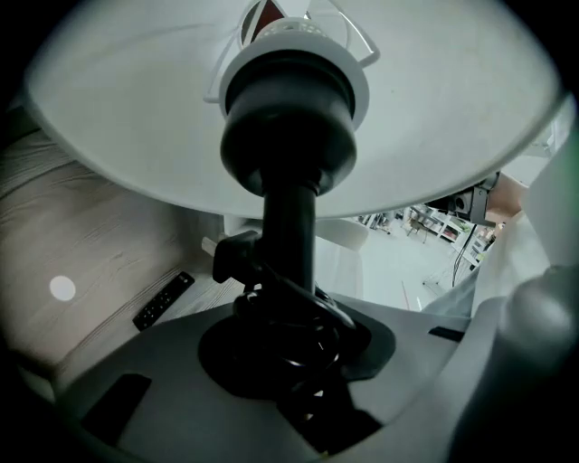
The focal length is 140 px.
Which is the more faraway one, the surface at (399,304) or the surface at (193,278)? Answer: The surface at (399,304).
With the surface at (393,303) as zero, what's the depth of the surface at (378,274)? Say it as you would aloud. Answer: One foot.
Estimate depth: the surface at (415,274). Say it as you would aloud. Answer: Five feet.
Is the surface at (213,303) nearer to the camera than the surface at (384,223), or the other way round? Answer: The surface at (213,303).
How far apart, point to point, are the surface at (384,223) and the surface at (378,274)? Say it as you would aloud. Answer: Five feet.
